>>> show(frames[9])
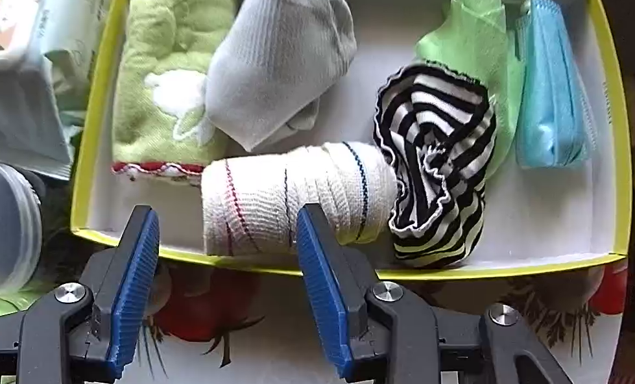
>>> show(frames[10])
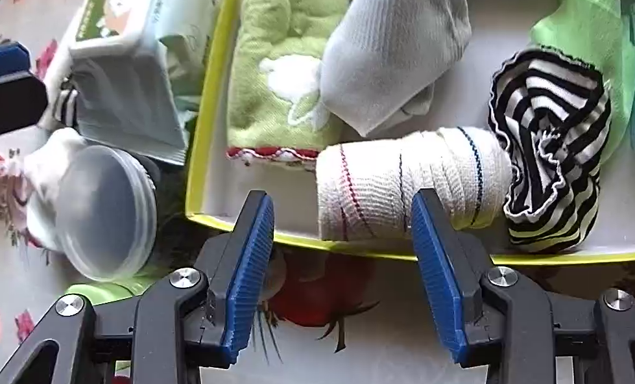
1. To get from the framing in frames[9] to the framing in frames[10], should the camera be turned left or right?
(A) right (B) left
(B)
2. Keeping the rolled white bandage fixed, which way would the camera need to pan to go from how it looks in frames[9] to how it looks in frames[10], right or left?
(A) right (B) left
(B)
